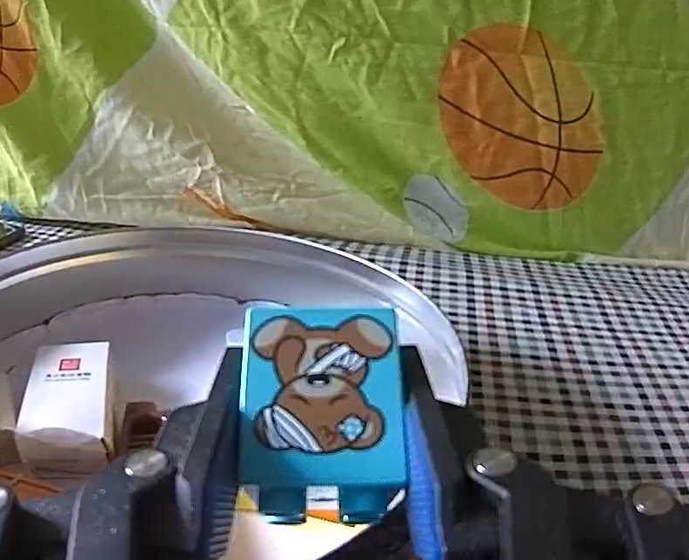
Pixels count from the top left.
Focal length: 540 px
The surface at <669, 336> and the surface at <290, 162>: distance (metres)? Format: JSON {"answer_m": 0.353}
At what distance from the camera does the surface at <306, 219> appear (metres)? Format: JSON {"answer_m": 0.489}
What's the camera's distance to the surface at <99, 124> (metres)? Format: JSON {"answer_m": 0.444}
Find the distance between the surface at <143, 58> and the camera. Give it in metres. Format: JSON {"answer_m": 0.422}
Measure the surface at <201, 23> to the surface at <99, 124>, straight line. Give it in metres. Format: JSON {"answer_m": 0.138}
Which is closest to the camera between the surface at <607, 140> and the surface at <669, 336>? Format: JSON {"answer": "surface at <669, 336>"}
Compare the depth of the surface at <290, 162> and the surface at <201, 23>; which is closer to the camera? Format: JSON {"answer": "surface at <201, 23>"}
